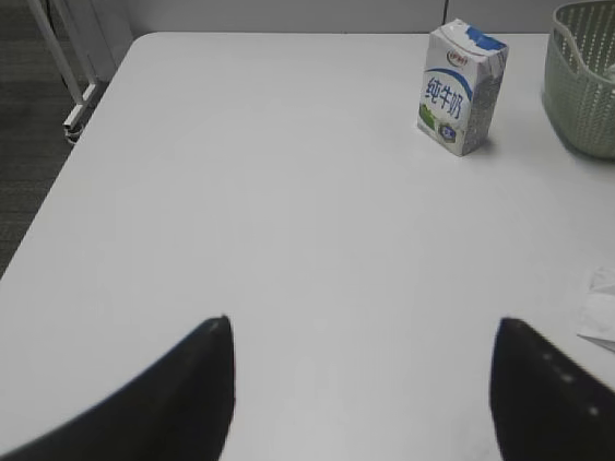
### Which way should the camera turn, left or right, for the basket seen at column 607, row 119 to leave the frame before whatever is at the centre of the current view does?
left

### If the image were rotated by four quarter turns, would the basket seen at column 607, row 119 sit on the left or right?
right

